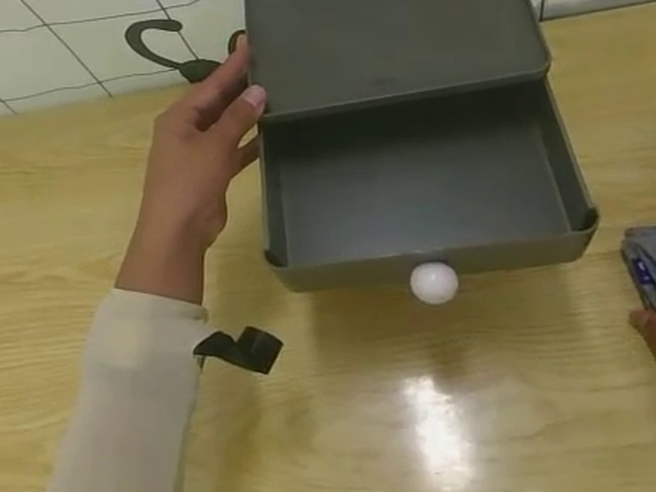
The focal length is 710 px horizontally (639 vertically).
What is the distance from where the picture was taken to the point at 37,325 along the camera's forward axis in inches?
26.21

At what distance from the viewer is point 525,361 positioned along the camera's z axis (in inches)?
23.36

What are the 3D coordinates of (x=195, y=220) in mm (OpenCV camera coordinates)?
(-84, -18, 447)

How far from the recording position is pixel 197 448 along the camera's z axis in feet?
1.998

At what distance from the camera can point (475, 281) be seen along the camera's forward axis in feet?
2.057

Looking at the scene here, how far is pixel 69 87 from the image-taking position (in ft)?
2.466

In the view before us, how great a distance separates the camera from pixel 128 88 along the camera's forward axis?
2.486 ft

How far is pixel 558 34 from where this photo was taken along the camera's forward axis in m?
0.748

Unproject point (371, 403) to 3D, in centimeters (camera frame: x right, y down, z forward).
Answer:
(3.2, 13.6, 59.7)

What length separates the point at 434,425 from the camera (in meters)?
0.584

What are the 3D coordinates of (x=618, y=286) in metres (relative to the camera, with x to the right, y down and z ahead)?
(0.229, 0.033, 0.608)

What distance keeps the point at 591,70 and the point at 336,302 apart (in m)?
0.363

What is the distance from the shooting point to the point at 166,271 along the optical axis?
44.5 centimetres
